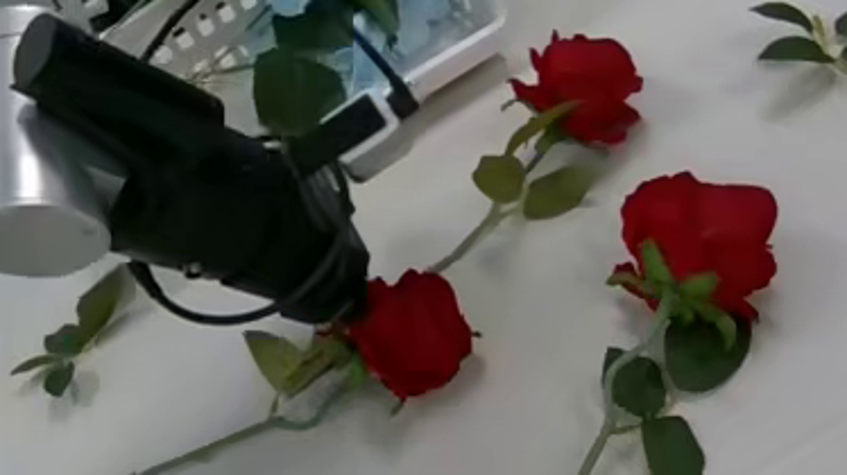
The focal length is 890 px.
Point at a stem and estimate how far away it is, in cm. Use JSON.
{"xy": [660, 322], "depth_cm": 47.6}
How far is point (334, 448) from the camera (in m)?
0.55
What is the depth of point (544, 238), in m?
0.59
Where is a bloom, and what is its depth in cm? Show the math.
Pixel: (689, 227)
Opposite edges: (624, 226), (773, 257)
Size in pixels = sqrt((773 - 624)**2 + (257 - 226)**2) = 152 px
Real size ~ 7.8 cm
Distance from the camera = focal length * real size / size in pixels = 890 * 7.8 / 152 = 45.7 cm
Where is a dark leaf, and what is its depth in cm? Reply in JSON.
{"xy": [673, 458], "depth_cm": 44.0}
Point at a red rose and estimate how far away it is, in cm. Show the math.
Pixel: (599, 80)
Opposite edges: (542, 53), (637, 121)
Size in pixels = sqrt((637 - 542)**2 + (121 - 53)**2) = 117 px
Real size ~ 8.1 cm
Distance from the camera = focal length * real size / size in pixels = 890 * 8.1 / 117 = 61.6 cm
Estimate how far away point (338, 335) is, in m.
0.58
